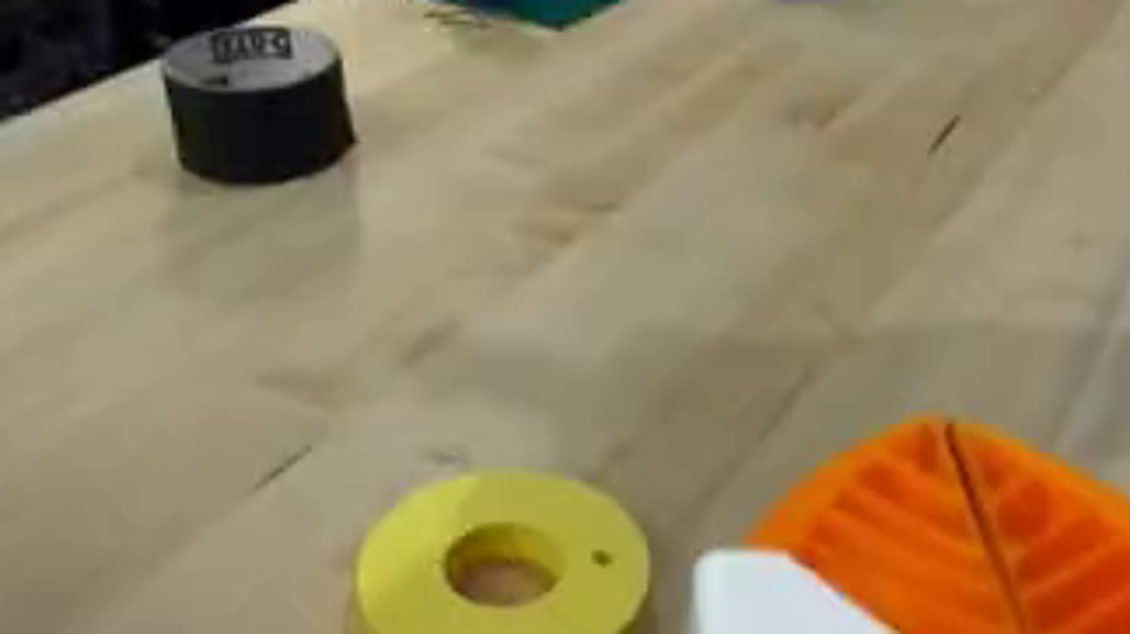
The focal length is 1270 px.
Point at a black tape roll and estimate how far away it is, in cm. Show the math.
Location: (253, 78)
Edges: (172, 120), (341, 89)
Size in the image = √((341 - 172)² + (120 - 89)²) = 172 px
Real size ≈ 8.0 cm
Distance = focal length · real size / size in the image = 1270 · 8.0 / 172 = 59.1 cm
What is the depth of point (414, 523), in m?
0.401
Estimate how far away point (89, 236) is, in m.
0.572
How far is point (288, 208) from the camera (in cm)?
59.9
